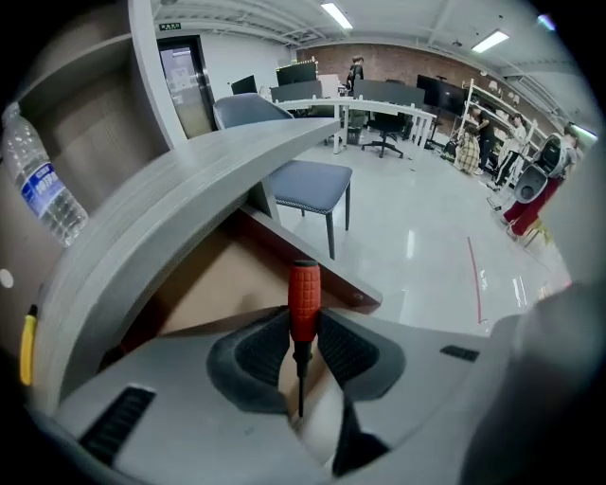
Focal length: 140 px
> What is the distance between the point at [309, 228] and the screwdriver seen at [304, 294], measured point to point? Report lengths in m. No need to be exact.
0.92 meters
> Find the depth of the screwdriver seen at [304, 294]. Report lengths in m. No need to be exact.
0.10 meters
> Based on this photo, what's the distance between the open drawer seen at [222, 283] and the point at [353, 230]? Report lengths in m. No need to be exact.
0.95 meters
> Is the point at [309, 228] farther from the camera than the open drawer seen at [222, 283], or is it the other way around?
the point at [309, 228]
